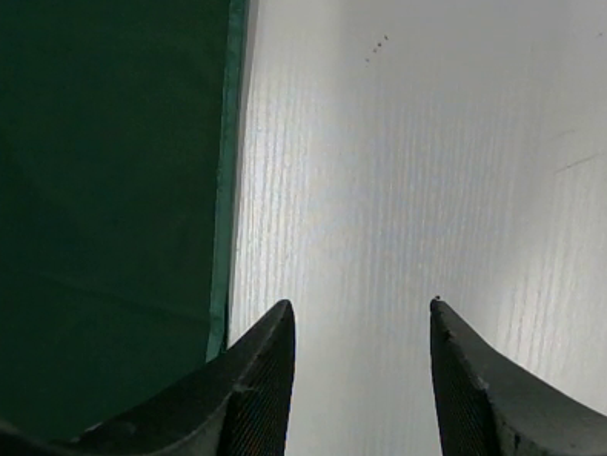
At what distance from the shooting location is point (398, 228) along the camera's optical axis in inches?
10.83

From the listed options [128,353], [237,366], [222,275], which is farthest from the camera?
[128,353]

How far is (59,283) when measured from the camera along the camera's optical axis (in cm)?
33.9

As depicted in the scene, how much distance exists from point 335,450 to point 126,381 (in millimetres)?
122

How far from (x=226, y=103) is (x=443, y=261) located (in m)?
0.124

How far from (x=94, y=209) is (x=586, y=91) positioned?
0.794ft

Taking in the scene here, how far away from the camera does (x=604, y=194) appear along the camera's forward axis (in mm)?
243

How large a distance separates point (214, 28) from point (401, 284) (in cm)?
14.6

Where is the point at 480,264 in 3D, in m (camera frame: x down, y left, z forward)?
(0.017, -0.081, 0.268)

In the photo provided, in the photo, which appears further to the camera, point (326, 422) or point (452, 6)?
point (326, 422)

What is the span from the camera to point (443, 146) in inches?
10.18

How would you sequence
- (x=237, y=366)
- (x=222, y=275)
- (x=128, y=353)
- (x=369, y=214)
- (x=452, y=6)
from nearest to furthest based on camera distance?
(x=237, y=366) → (x=452, y=6) → (x=369, y=214) → (x=222, y=275) → (x=128, y=353)

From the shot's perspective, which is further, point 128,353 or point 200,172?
point 128,353

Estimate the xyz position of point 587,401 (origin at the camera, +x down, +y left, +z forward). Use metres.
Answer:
(0.082, -0.133, 0.270)

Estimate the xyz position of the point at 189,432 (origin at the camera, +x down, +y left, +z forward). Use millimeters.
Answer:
(25, 14, 75)

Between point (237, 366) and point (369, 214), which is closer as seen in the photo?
point (237, 366)

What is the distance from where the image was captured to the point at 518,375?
3.69 inches

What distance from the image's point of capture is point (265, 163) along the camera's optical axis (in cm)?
28.6

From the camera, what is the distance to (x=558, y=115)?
24.0 centimetres

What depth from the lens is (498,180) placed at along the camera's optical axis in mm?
255

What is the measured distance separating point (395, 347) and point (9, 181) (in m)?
0.218

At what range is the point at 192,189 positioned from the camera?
29.9 centimetres

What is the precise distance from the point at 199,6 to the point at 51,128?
0.334 ft
